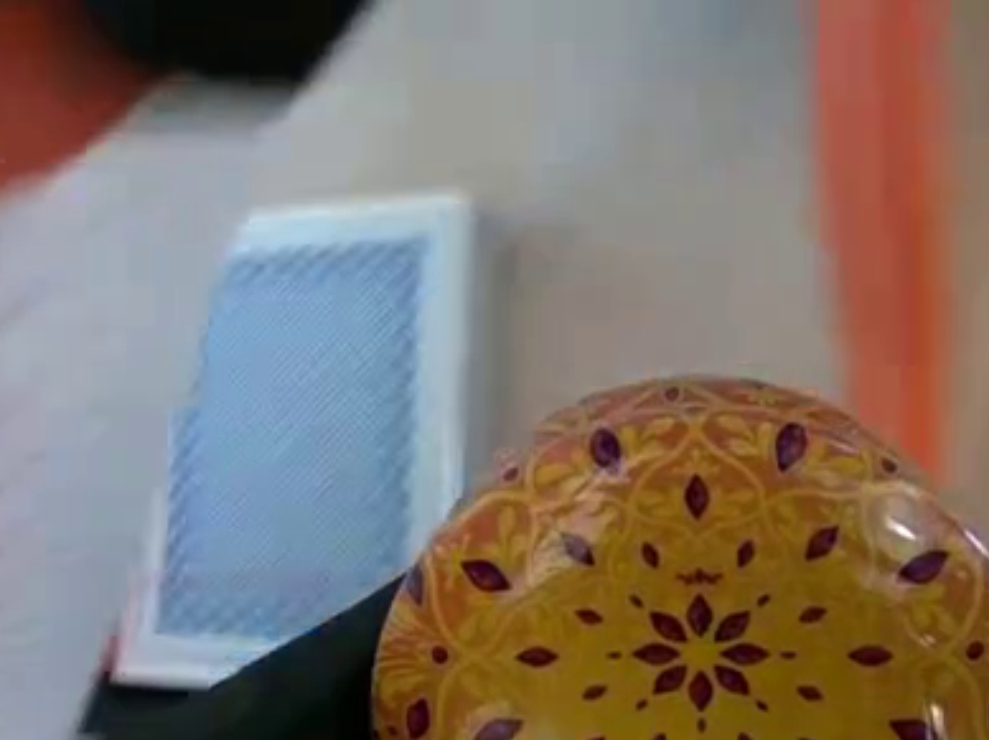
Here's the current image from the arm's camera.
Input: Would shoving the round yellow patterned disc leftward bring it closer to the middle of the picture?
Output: yes
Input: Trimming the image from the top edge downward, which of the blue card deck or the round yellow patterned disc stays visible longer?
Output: the round yellow patterned disc
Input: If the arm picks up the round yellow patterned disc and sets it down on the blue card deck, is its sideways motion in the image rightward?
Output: no
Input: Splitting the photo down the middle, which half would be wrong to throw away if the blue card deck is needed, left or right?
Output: left
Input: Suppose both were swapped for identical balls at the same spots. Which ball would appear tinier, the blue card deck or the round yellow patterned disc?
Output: the blue card deck
